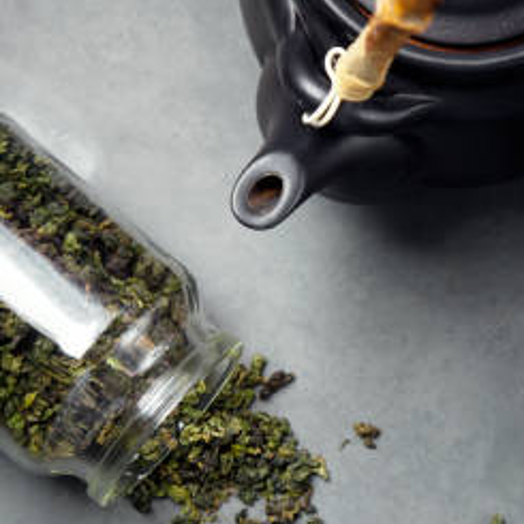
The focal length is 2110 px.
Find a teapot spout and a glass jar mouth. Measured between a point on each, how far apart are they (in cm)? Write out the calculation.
Teapot spout: pixel (272, 189), depth ≈ 55.1 cm
Glass jar mouth: pixel (159, 409), depth ≈ 61.8 cm
Gap in the image plane ≈ 7.0 cm
Depth gap = 61.8 − 55.1 = 6.7 cm
Straight-line distance = √(gap in the image plane² + depth gap²) = √(7.0² + 6.7²) = 9.7 cm
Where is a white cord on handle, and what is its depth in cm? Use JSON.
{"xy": [330, 97], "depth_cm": 53.3}
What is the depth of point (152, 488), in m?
0.627
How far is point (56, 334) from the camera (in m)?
0.595
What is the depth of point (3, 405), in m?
0.599
